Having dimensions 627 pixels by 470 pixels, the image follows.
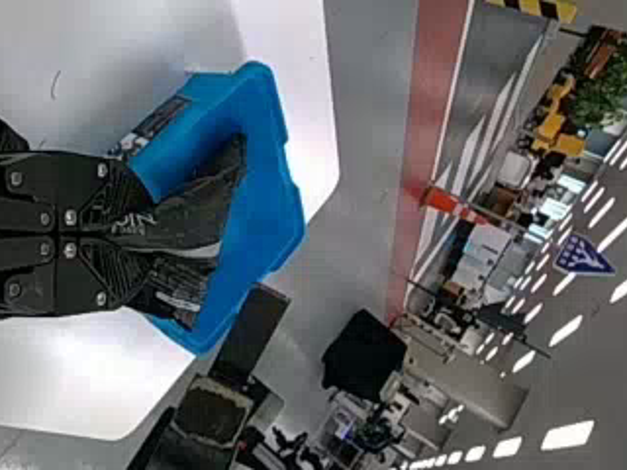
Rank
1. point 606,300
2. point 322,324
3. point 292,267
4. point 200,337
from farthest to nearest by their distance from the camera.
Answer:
point 606,300
point 322,324
point 292,267
point 200,337

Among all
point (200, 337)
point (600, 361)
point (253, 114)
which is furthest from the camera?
point (600, 361)

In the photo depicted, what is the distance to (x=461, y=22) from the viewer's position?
327.6cm

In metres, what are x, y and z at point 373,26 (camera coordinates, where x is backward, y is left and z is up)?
(-2.251, -0.312, 1.105)

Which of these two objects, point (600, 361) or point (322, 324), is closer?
point (322, 324)

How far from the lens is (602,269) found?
412.9cm

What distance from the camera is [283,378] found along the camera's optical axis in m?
4.100

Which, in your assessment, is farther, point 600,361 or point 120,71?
point 600,361

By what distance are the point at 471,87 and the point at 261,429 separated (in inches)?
147.12

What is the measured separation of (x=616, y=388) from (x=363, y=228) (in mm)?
2985

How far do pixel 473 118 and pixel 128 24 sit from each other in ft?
17.344

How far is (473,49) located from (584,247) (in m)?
2.305

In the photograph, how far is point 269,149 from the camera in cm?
47.9

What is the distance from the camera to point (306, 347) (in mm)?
4248

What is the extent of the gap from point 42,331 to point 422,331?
25.348 feet

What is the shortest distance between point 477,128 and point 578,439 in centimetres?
363.6

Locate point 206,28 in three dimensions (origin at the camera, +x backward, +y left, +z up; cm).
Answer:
(-39.6, 10.2, 19.8)

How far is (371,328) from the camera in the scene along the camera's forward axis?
488.8 cm

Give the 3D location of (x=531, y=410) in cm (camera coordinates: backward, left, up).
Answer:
(-595.3, -296.9, -239.9)

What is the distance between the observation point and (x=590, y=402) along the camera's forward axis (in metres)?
4.603

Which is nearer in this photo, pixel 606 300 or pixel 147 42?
pixel 147 42

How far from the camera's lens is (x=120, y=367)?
1.773 ft

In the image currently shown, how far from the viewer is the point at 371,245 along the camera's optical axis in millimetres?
4355
